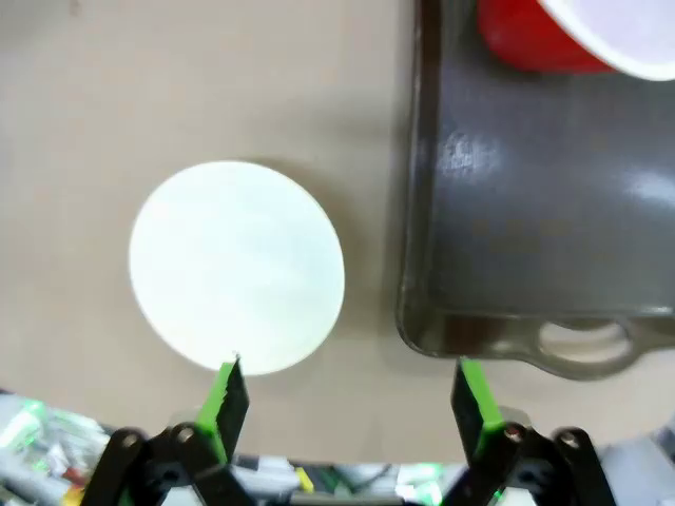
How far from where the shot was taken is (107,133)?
0.684 feet

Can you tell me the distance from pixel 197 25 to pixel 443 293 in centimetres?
22.4

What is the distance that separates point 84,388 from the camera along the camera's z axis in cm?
27.4

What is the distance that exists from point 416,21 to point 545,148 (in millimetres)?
105

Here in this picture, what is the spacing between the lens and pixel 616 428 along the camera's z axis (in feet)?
0.89

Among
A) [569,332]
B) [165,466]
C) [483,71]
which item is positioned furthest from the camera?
[569,332]

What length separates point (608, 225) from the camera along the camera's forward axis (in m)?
0.21

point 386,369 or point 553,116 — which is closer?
point 553,116

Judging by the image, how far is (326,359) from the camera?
251 millimetres

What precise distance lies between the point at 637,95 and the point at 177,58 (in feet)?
0.97

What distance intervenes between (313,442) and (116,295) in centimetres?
18.5

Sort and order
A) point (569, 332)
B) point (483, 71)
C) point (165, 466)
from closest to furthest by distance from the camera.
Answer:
point (165, 466), point (483, 71), point (569, 332)

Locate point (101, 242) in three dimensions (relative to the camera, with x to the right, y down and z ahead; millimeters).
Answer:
(-169, -13, 232)

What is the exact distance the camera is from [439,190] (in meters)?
0.21

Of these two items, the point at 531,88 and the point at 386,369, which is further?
the point at 386,369

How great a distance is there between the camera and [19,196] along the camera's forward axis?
222 millimetres

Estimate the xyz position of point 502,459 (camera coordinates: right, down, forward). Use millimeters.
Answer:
(42, 52, 85)

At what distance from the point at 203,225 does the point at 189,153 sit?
62 millimetres

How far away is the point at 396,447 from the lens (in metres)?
0.28

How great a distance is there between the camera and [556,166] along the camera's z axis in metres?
0.20

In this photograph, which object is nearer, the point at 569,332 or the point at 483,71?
the point at 483,71

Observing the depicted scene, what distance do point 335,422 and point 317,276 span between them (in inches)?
5.52

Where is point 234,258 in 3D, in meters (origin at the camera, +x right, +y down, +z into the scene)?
(-0.054, -0.001, 0.186)
